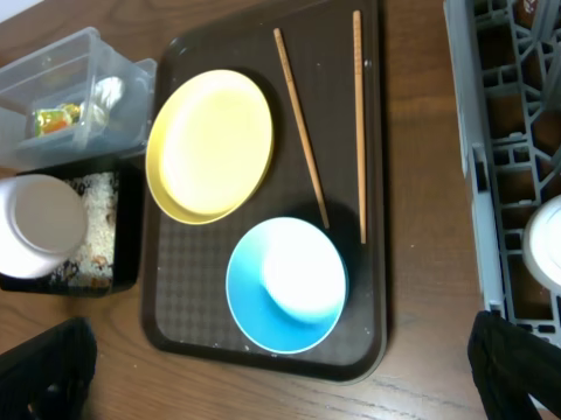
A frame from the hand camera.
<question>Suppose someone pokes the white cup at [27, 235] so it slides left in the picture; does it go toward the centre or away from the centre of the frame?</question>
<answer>away from the centre</answer>
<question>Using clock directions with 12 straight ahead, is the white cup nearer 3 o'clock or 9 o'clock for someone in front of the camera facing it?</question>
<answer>3 o'clock</answer>
